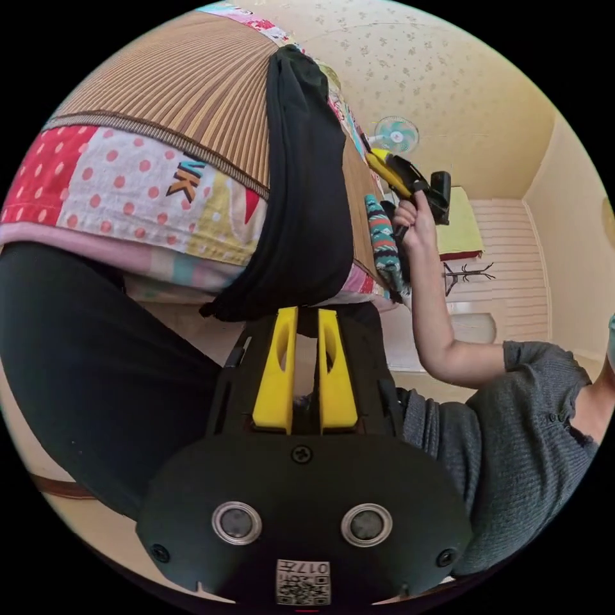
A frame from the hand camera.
1. Quick one: the spot at (159, 283) or the spot at (227, 173), which is farther out from the camera? Answer in a sentence.
The spot at (159, 283) is farther.
2. Quick one: the spot at (451, 249) or the spot at (298, 220), which is farther out from the camera? Answer in a sentence.
The spot at (451, 249) is farther.
3. Quick one: the spot at (449, 262) or the spot at (291, 165), which is farther out from the camera? Answer in a sentence.
The spot at (449, 262) is farther.
4. Looking at this photo, what's the depth of the spot at (303, 191)? Answer in a sentence.
The spot at (303, 191) sits about 24.9 cm away.
5. Work out how far the spot at (303, 191) is from the spot at (291, 165). Tell me briefly.
Close to 4.8 cm.
6. If I drew a straight line from the spot at (159, 283) to the spot at (451, 249), how long would it be? Tell me briefly.
About 291.6 cm.
